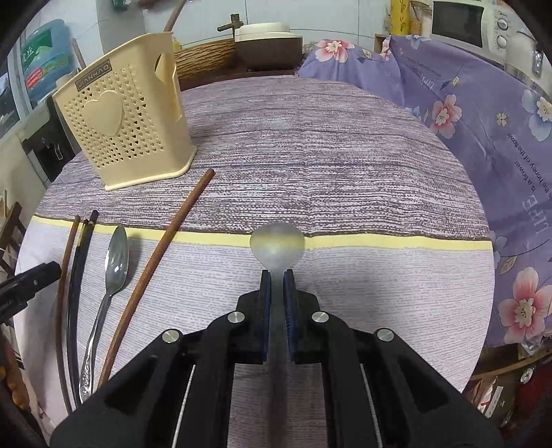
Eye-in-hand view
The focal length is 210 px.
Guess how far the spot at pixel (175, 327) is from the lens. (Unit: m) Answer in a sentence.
The spot at pixel (175, 327) is at a depth of 0.111 m.
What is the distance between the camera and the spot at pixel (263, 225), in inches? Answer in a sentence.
In camera coordinates, the spot at pixel (263, 225) has a depth of 6.3 in.
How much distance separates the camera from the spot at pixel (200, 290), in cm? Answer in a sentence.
The camera is separated from the spot at pixel (200, 290) by 12.9 cm.
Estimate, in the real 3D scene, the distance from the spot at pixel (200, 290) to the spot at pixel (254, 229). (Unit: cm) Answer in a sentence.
The segment joining the spot at pixel (200, 290) and the spot at pixel (254, 229) has a length of 5.9 cm.
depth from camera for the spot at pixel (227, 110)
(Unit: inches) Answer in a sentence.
In this image, the depth of the spot at pixel (227, 110) is roughly 12.8 in.
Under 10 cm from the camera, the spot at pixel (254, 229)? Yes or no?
No.
